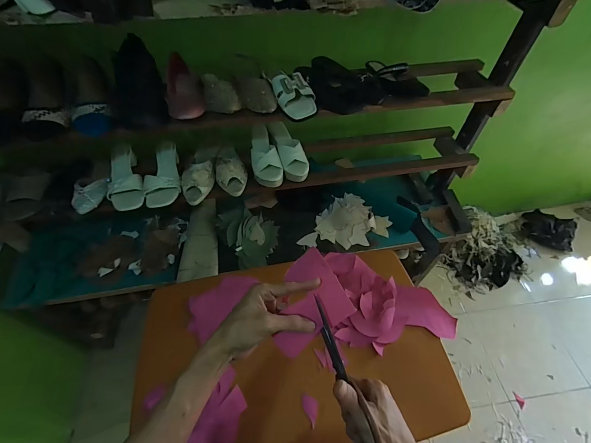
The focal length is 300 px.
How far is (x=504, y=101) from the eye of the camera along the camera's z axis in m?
0.829

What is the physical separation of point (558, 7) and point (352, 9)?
0.505 meters

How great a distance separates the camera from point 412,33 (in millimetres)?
894

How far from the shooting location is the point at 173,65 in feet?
2.363

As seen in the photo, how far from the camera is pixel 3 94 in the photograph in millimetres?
576

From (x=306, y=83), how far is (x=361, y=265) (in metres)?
0.515

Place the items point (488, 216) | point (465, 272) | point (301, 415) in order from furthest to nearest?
point (488, 216) > point (465, 272) > point (301, 415)

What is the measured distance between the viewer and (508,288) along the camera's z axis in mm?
1566

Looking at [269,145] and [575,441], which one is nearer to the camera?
[269,145]

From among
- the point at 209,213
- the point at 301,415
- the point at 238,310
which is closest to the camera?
the point at 238,310

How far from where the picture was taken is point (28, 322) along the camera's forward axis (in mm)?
969

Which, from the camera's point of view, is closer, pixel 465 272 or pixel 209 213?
pixel 209 213

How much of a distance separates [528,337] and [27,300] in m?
2.023

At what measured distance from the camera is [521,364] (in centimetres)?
135.7

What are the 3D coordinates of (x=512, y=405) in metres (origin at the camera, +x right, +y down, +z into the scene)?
(0.936, 0.792, 1.272)

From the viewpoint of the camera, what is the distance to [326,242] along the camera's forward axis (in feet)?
3.407

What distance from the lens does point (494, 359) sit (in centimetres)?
137.5

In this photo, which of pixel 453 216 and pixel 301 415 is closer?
pixel 301 415

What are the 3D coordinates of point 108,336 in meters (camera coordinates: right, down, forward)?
(-0.876, 0.538, 1.382)

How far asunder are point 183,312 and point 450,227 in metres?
0.951

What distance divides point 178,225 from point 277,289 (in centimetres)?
74.3

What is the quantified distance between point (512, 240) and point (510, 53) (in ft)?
4.280

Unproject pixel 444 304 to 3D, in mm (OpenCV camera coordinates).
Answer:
(781, 437, 1550)
